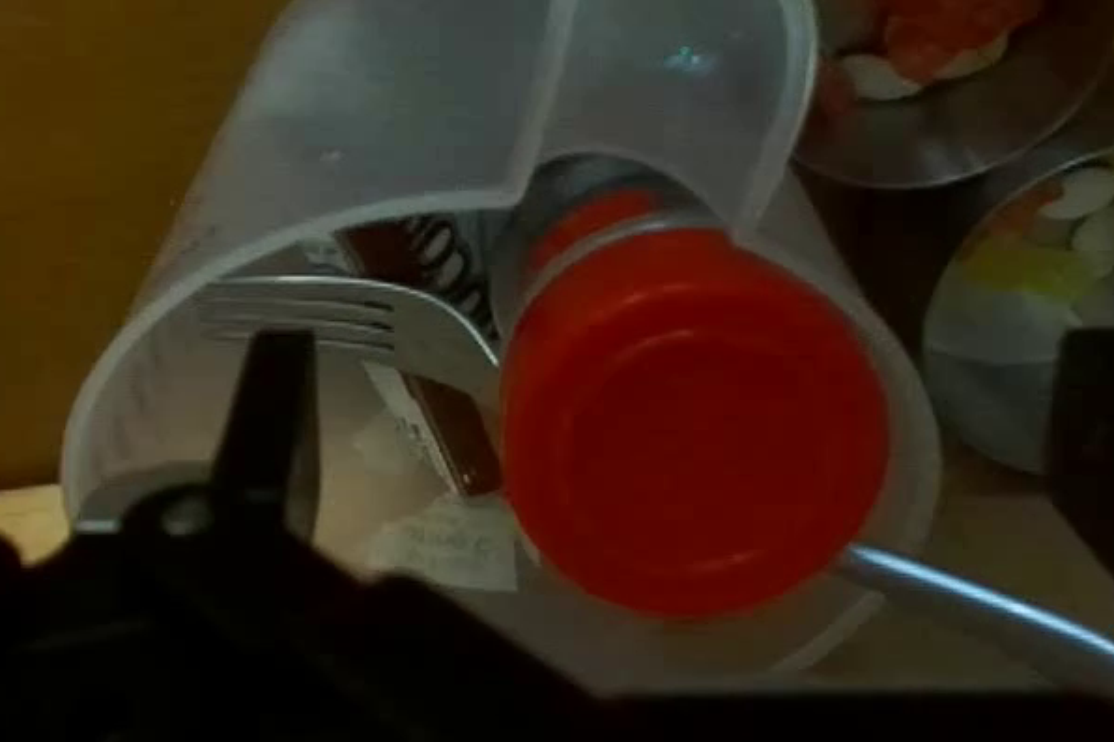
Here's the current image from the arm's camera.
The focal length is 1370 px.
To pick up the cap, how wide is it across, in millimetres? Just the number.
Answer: 50
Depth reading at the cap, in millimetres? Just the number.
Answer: 185
